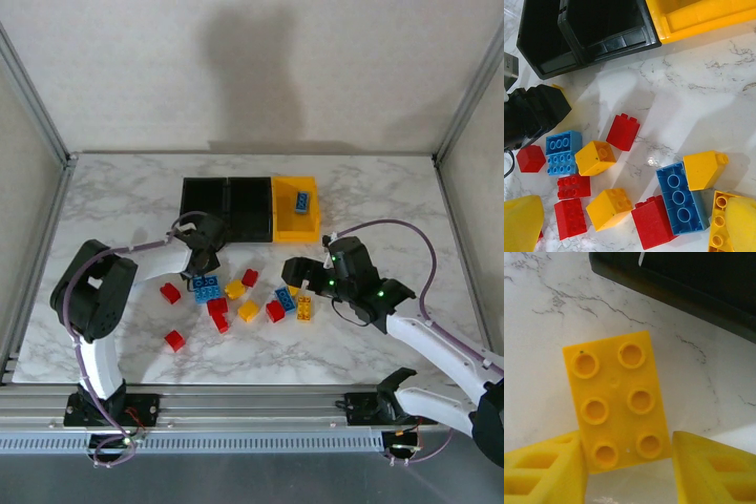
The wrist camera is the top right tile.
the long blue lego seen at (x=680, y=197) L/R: Right
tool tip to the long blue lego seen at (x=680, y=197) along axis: 8.7 cm
